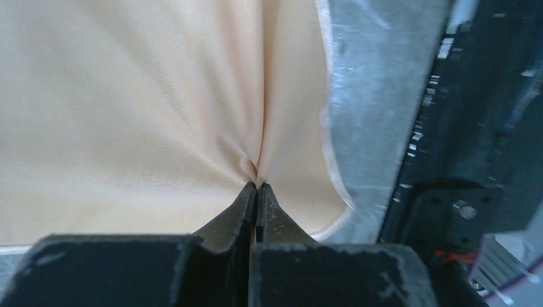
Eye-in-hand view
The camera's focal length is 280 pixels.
**Compute the depth of point (x=328, y=36) in camera coordinates. Roughly is fine.**
15 cm

**Compute the depth of point (x=32, y=165) in camera coordinates. Roughly is fine.**
16 cm

**Compute the depth of point (x=120, y=173) in camera coordinates. Roughly is fine.**
17 cm

**Compute the depth of point (x=203, y=208) in camera coordinates. Roughly is fine.**
19 cm

